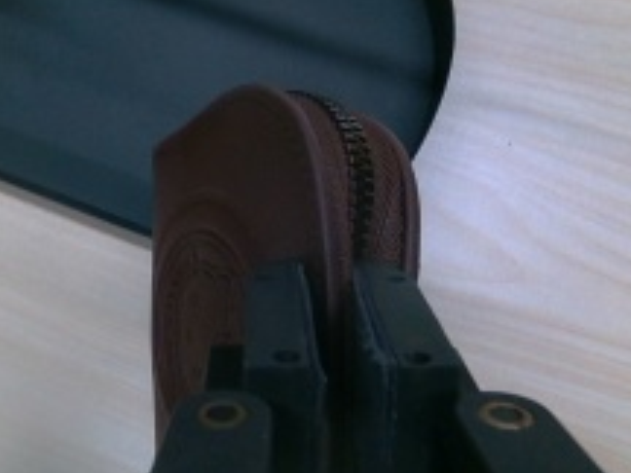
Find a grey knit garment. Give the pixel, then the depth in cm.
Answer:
I don't see the grey knit garment anywhere in the frame.
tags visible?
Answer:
no
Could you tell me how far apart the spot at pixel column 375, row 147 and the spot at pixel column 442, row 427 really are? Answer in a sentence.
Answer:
I'd say 5.7 centimetres.
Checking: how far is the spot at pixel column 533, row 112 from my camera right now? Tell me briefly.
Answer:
Estimated at 25.7 centimetres.
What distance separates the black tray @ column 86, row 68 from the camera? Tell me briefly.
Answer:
About 25.5 centimetres from the camera.
